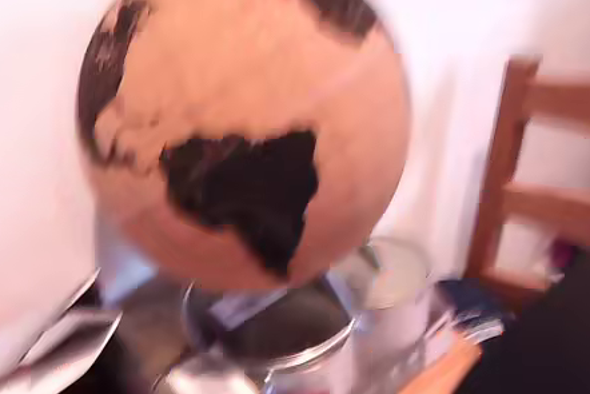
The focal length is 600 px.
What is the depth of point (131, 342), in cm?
56.9
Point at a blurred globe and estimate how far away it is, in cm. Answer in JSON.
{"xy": [244, 123], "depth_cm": 34.6}
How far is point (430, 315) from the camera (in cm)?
58.7
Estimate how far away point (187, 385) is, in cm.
51.9
